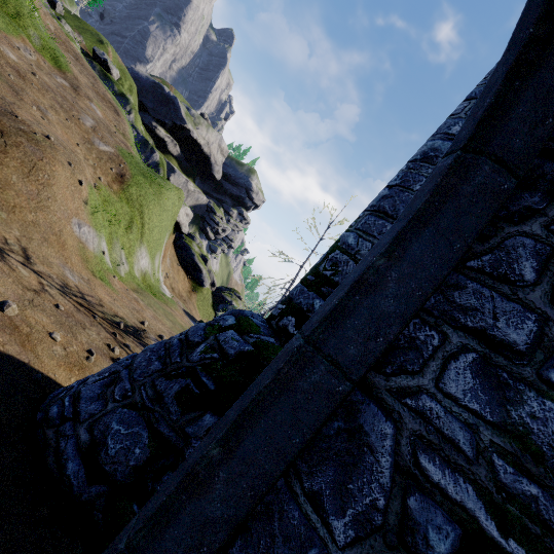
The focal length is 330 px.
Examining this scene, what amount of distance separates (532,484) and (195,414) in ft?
11.9

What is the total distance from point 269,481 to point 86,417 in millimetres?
3599

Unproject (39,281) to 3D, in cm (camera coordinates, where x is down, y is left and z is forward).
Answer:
(8, 593, 854)

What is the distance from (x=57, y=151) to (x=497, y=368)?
656 inches

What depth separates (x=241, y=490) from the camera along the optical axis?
171 centimetres

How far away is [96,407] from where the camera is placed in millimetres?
4408

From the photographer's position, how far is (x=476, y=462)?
1.42 m

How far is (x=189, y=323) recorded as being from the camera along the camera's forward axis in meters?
22.6

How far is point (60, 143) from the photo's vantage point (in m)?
14.6

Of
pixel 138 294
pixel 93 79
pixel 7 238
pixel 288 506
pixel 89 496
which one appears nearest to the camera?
pixel 288 506

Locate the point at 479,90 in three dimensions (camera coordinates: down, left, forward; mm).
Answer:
(-3437, -3744, 5737)

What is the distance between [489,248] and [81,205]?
1596 centimetres

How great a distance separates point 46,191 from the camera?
12.3m

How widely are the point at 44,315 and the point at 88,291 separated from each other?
411 centimetres

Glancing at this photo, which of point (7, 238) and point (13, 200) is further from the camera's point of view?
point (13, 200)

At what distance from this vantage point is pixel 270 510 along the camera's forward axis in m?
1.74

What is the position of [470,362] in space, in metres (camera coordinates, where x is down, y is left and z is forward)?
(0.42, -0.96, 1.60)

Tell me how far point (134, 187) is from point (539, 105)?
23.2 m

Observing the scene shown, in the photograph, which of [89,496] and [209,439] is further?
[89,496]

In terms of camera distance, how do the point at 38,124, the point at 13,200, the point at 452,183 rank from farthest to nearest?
the point at 38,124 → the point at 13,200 → the point at 452,183

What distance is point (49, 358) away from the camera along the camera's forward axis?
19.9ft

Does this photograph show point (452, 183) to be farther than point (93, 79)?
No

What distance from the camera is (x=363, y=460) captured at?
5.35ft
